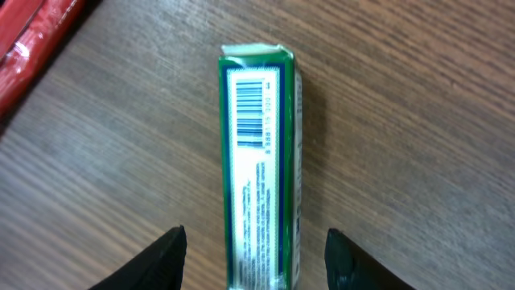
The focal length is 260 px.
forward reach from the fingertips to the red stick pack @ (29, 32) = 2.6 in
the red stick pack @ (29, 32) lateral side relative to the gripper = left
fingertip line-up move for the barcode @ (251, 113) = 0.0 in left and 1.7 in up
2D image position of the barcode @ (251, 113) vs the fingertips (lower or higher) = higher
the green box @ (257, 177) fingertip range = 0.9 in
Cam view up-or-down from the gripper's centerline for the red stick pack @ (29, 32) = up
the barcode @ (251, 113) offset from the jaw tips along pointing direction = 0.4 in
